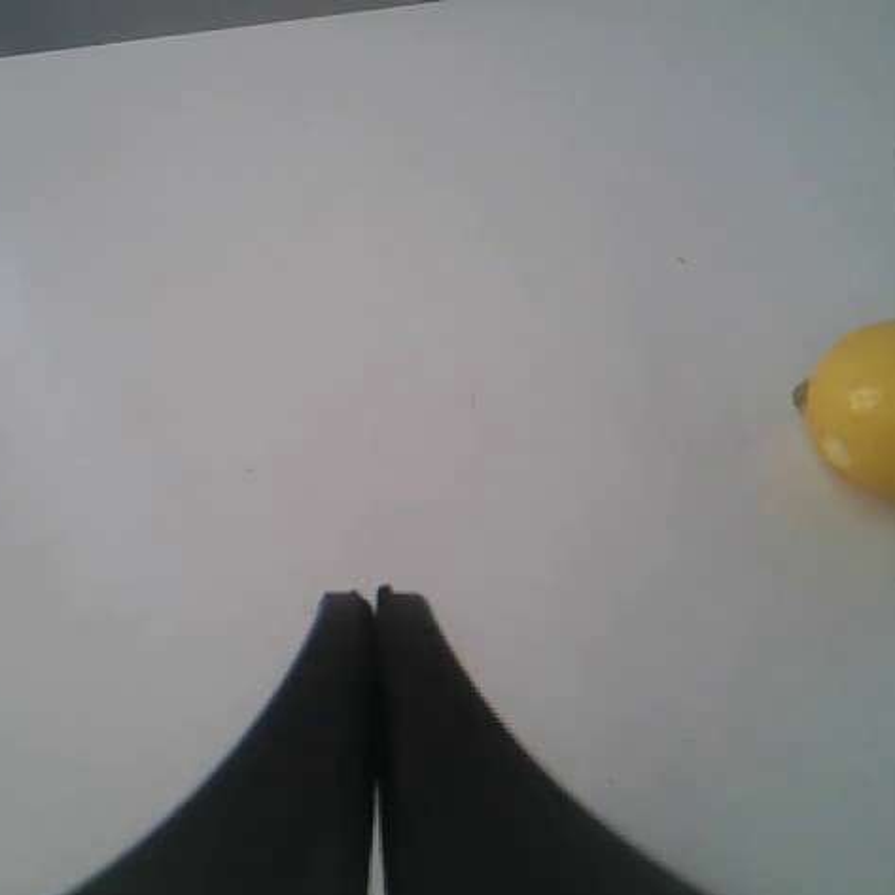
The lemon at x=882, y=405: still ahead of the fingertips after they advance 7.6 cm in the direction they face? Yes.
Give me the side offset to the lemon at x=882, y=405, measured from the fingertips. 14.4 cm right.
